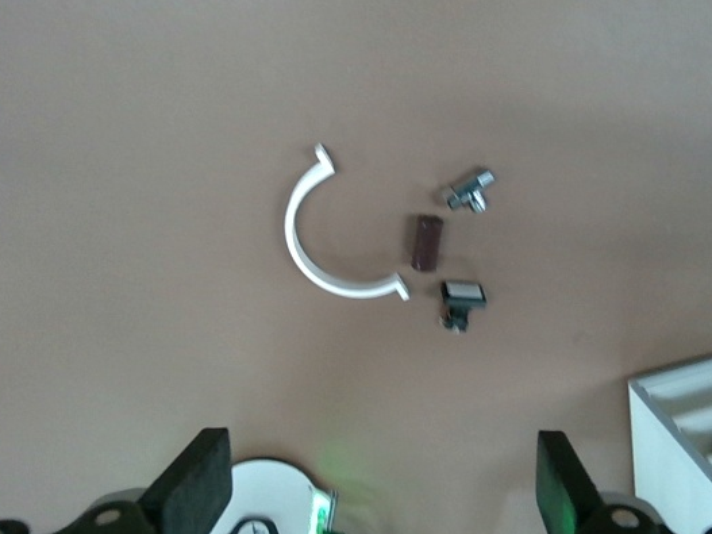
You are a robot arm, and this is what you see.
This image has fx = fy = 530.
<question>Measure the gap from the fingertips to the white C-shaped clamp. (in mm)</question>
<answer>432 mm.</answer>
